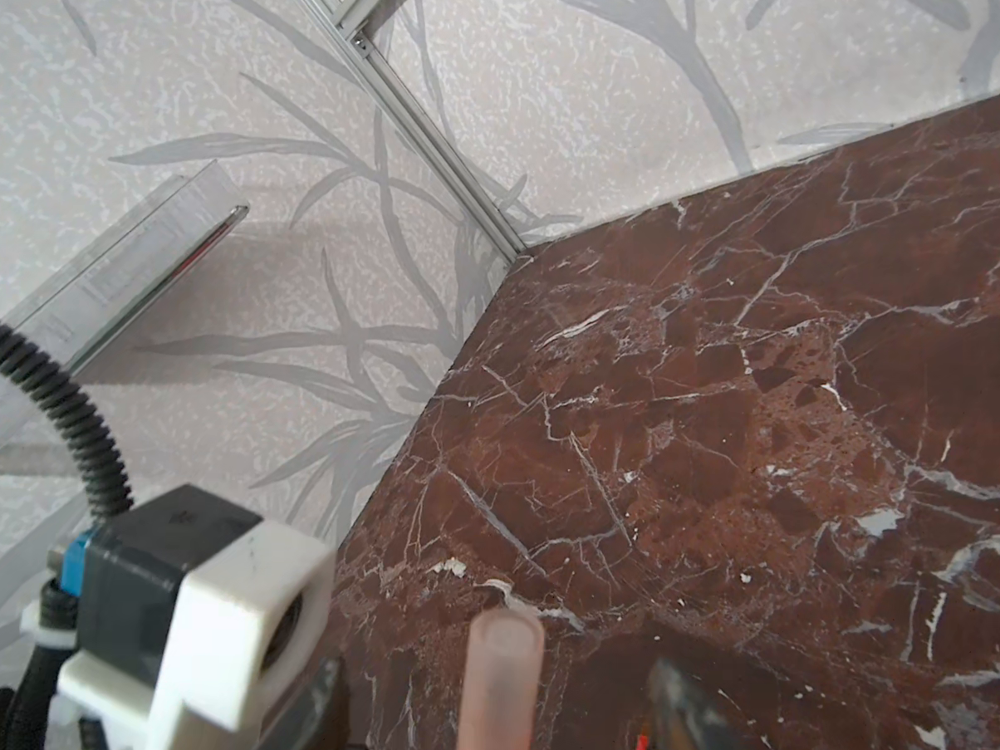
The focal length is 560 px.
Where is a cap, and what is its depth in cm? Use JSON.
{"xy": [495, 704], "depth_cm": 11.1}
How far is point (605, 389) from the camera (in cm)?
53.6
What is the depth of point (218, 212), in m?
0.581
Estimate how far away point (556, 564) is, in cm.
43.9
